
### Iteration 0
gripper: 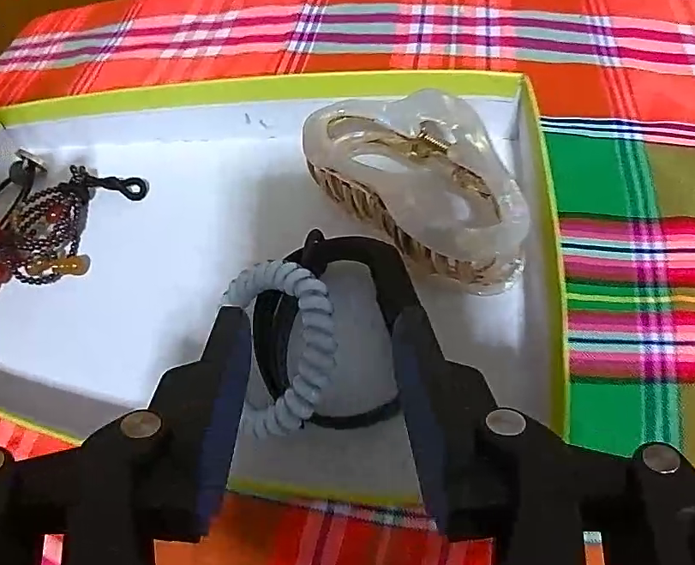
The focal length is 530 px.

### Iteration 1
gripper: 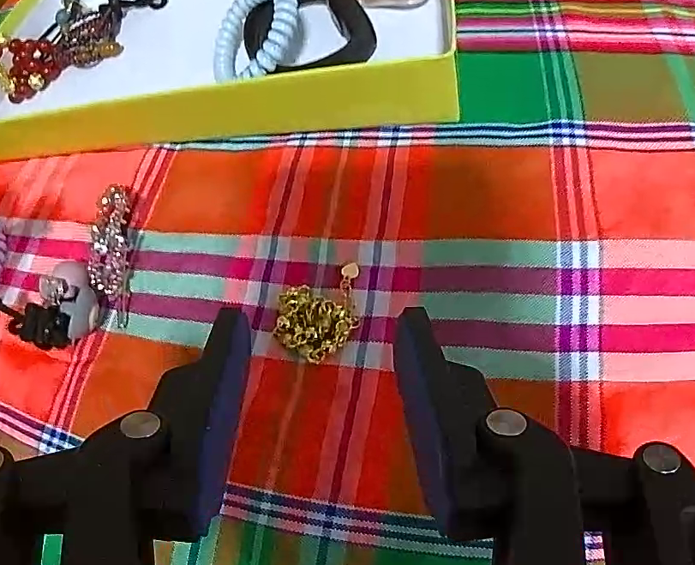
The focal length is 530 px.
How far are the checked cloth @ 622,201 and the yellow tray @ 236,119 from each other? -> 147mm
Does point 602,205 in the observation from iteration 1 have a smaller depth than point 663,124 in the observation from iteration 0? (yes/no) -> yes
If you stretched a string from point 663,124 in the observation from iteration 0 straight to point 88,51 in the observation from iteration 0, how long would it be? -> 351mm
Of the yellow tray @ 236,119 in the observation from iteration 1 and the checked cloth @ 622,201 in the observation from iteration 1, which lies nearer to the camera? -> the checked cloth
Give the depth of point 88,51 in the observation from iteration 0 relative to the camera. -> 303mm
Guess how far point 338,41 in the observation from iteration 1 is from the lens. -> 219mm
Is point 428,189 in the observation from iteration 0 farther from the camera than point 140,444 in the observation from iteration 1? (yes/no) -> yes
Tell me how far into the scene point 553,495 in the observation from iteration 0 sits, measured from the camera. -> 69mm
